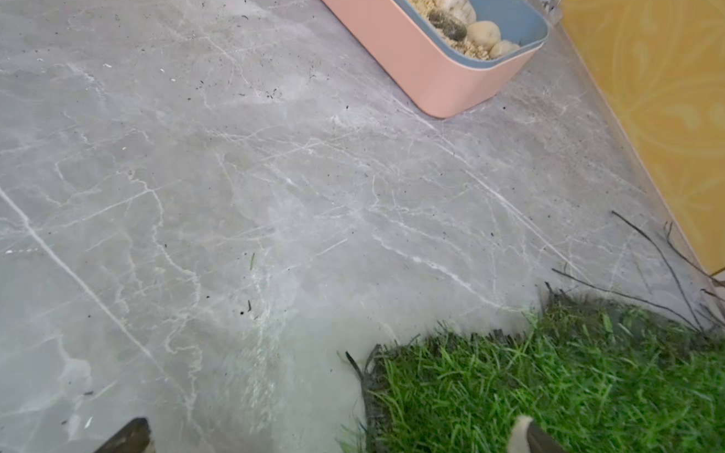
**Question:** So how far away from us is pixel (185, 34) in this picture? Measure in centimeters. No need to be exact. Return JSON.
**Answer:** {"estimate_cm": 23}

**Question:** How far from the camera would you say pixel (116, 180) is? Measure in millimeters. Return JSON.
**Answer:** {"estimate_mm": 167}

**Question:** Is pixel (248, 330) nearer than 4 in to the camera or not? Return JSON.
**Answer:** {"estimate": false}

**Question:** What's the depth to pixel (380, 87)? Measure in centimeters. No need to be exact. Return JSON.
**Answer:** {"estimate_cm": 26}

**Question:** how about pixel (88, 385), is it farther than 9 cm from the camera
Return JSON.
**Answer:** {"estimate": true}

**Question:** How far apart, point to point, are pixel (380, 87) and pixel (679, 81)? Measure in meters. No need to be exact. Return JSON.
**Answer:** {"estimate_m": 0.28}

